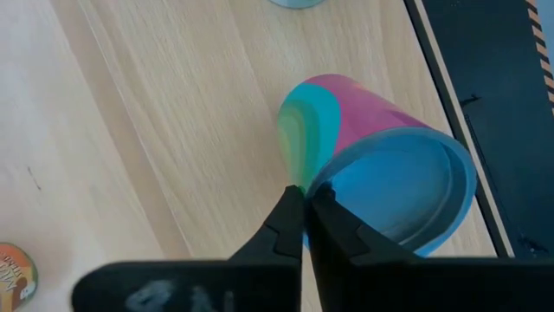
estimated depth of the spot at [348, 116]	11.9 cm.
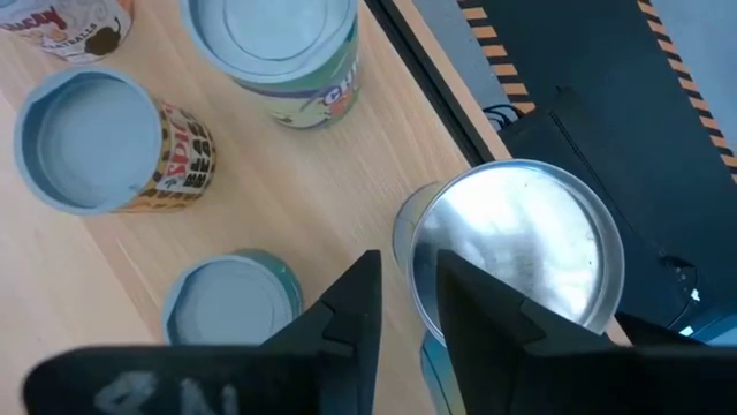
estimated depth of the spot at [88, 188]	16.4 cm.
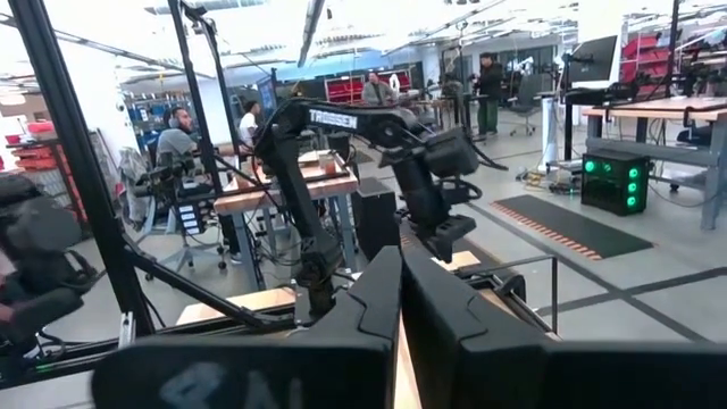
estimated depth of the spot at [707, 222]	281.4 cm.
